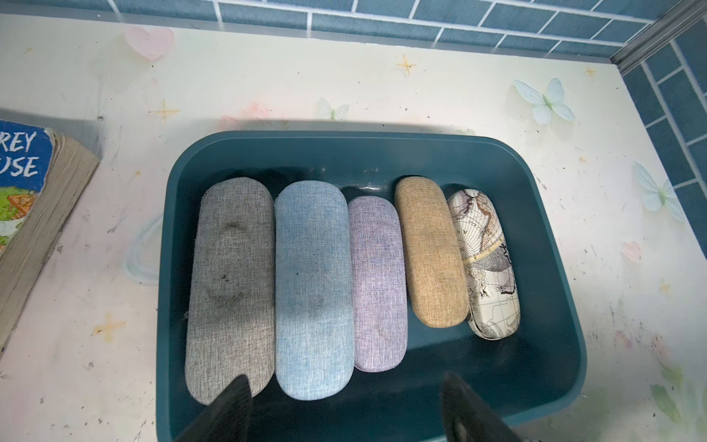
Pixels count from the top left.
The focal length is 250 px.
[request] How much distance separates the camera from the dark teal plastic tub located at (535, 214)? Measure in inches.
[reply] 10.0 inches
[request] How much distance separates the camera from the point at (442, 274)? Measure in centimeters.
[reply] 24.7 centimeters
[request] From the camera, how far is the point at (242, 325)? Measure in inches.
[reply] 6.9 inches
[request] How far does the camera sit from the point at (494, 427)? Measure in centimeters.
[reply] 6.6 centimeters
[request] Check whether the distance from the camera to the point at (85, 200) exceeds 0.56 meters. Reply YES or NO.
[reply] NO
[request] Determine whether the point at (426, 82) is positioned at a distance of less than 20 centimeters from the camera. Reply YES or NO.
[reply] NO
